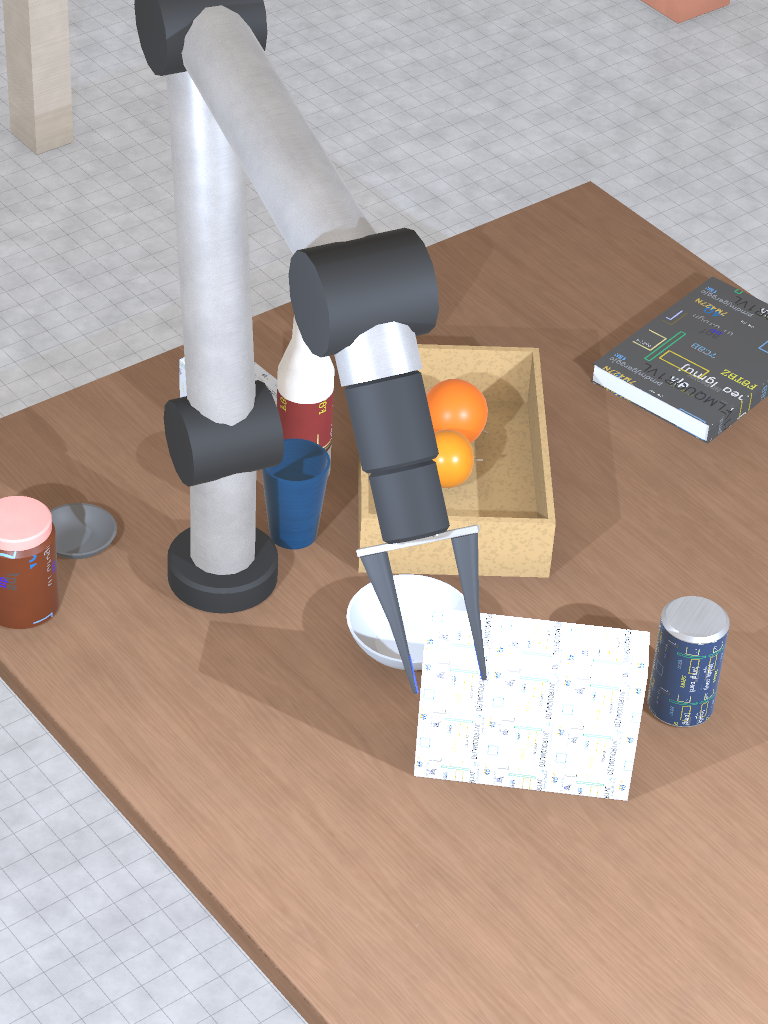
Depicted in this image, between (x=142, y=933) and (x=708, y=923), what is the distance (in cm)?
134.3

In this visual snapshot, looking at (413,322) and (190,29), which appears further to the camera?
(190,29)

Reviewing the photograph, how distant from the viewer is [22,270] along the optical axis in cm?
457.2

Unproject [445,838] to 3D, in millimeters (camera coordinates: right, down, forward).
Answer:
(57, 305, 2292)

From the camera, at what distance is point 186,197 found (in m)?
2.25

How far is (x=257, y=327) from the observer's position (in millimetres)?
2883

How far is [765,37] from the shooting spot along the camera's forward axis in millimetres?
5359

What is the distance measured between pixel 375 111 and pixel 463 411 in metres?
2.49

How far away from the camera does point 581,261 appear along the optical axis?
9.897 feet

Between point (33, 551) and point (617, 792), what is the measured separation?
0.62m

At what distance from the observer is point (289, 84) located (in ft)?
16.79

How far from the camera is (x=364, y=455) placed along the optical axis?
1962 millimetres

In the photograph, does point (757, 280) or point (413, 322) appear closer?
point (413, 322)

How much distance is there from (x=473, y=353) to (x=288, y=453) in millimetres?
288

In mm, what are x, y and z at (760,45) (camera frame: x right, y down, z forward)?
(817, -1013, 5332)

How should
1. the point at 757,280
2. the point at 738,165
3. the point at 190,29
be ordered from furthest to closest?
the point at 738,165
the point at 757,280
the point at 190,29

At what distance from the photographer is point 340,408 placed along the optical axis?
2.77m
